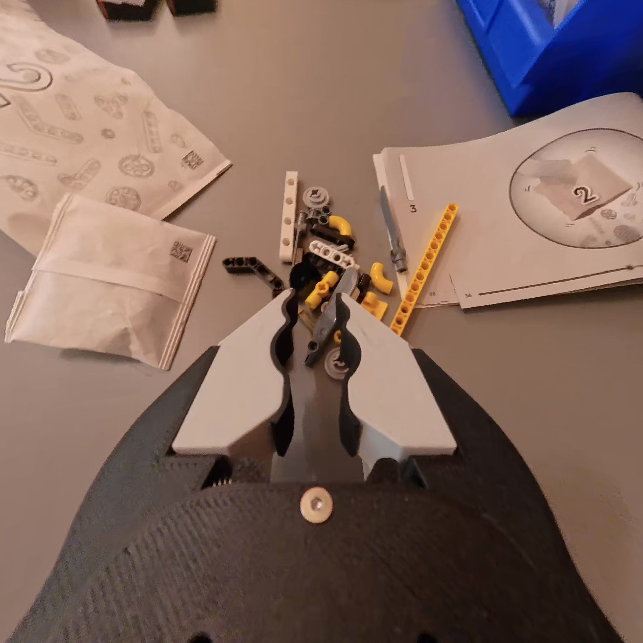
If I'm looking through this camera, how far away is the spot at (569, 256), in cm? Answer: about 16.5 cm
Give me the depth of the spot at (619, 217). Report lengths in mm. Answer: about 165 mm
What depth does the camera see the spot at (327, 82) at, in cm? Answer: about 23.0 cm
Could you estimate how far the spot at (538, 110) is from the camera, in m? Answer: about 0.214 m
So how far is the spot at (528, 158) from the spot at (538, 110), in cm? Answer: about 6.5 cm
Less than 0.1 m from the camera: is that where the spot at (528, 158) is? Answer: no
